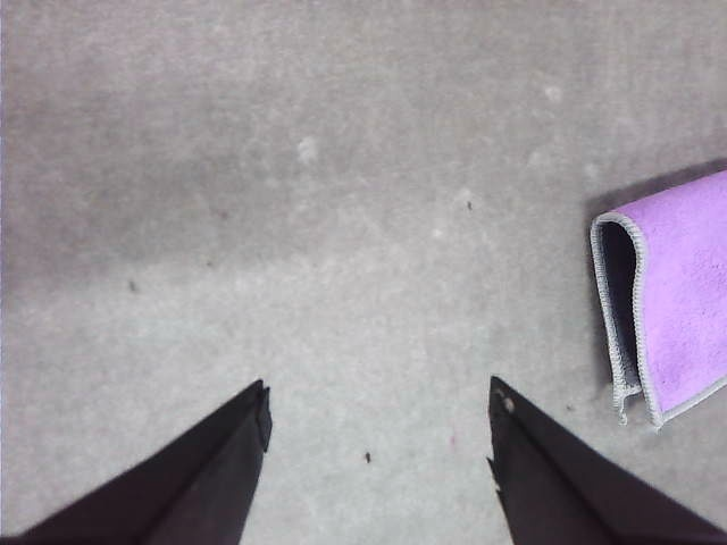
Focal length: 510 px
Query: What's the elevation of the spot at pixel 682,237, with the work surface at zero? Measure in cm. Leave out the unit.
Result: 1.9
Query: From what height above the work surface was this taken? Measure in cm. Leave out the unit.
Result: 21.8
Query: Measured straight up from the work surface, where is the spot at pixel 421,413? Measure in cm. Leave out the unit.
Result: 0.0
